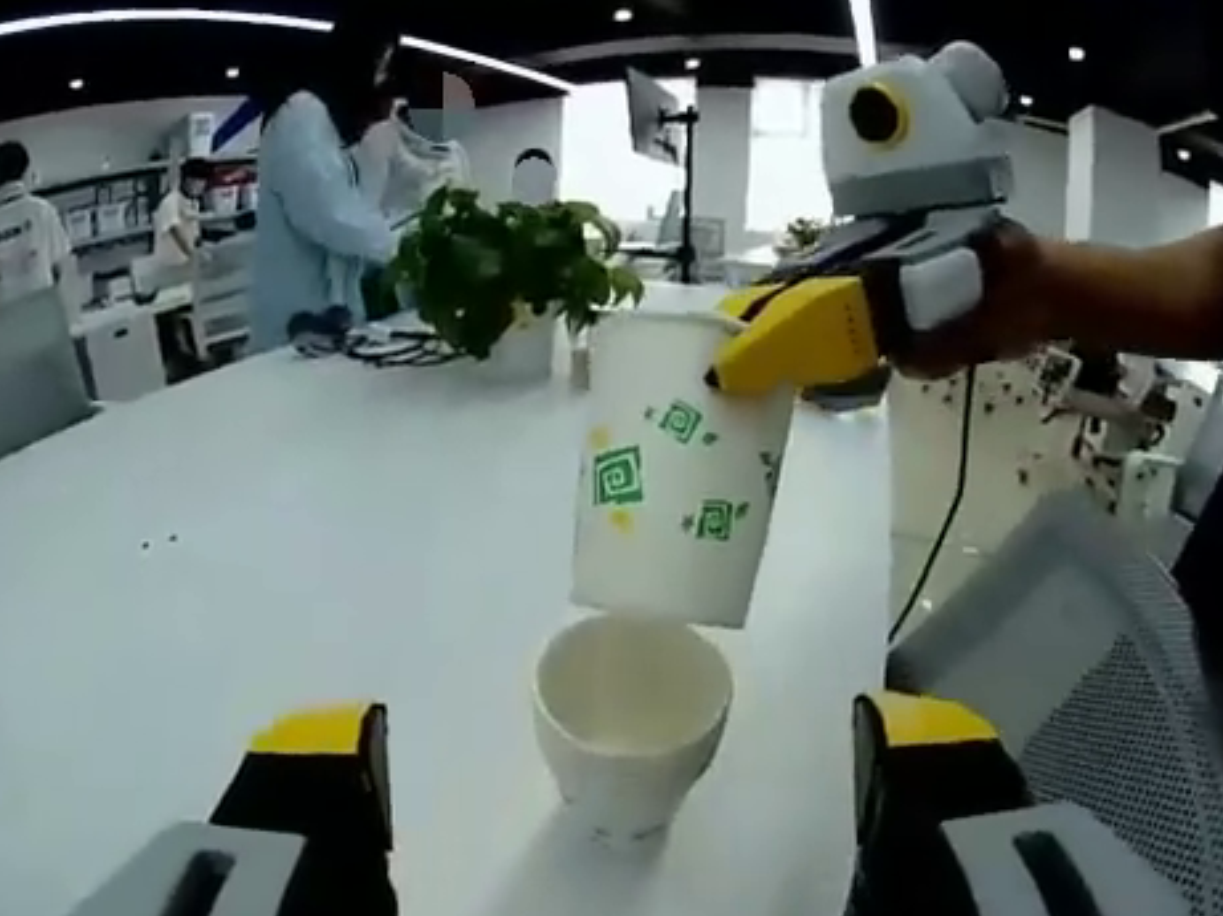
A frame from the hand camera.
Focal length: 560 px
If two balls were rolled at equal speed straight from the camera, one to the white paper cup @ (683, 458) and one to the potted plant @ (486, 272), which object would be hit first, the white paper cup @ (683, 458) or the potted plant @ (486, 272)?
The white paper cup.

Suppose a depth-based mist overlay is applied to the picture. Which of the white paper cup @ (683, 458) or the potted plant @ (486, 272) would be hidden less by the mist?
The white paper cup.

